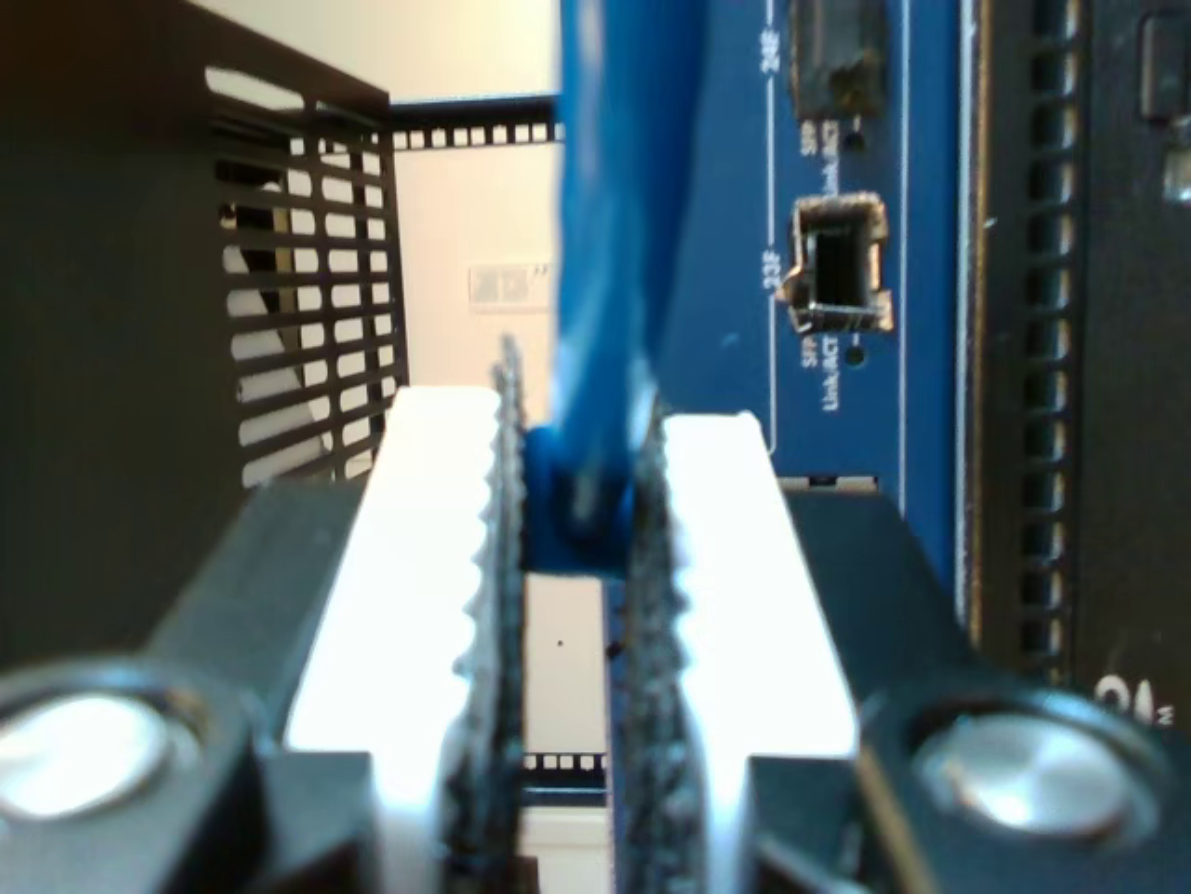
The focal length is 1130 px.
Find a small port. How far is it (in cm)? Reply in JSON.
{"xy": [838, 282], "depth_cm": 14.4}
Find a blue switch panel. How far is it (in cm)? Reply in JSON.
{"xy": [922, 373], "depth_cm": 14.4}
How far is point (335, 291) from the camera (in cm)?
48.5
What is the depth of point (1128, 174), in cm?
12.6
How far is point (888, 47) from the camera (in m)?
0.137
